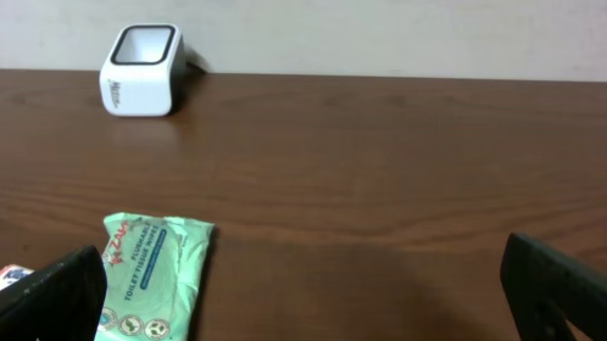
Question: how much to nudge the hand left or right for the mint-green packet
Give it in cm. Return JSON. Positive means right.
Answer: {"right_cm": -9.5}

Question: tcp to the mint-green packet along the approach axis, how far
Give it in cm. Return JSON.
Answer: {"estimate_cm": 13.3}

